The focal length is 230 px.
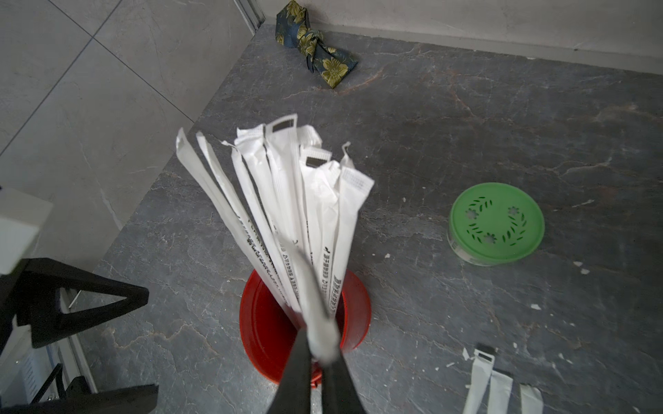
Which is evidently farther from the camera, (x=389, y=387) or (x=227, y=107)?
(x=227, y=107)

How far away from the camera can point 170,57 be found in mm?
487

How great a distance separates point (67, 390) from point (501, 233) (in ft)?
2.158

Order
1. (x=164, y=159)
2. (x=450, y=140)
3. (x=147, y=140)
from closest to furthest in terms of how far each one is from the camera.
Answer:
(x=450, y=140)
(x=147, y=140)
(x=164, y=159)

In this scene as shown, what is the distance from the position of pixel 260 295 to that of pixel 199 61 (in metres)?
0.546

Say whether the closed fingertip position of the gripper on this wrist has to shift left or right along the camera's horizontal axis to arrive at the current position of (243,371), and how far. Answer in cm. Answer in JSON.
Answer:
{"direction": "left", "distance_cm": 9.6}

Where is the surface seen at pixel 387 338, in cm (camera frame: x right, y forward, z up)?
(7.4, 24.9, -13.1)

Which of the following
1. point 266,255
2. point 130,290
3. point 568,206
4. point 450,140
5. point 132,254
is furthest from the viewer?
point 132,254

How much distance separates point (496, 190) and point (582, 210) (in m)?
0.094

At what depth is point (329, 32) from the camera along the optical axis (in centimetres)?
42.9

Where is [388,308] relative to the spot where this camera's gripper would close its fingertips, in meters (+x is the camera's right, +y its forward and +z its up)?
(0.076, 0.163, -0.055)

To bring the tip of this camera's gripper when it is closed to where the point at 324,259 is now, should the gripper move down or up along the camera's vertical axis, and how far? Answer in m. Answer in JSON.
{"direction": "up", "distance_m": 0.021}

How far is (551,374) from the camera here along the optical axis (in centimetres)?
19.7

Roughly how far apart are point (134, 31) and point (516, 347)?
708 millimetres

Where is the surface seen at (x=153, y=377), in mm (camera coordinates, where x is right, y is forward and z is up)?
(-245, 343, -235)

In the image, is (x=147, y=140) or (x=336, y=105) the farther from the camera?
(x=147, y=140)

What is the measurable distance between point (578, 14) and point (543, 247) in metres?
0.248

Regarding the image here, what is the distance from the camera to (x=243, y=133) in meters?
0.112

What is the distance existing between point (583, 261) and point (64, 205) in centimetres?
78.5

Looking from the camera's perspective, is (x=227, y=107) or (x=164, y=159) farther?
(x=164, y=159)

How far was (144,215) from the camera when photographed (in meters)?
0.470

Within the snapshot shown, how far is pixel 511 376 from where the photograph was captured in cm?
20.6

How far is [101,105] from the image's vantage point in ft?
1.436

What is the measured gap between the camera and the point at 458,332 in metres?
0.229

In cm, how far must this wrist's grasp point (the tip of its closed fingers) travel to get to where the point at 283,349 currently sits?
14.6

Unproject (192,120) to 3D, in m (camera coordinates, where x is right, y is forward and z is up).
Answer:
(-0.310, 0.570, 0.199)

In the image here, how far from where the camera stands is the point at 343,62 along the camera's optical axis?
0.372 m
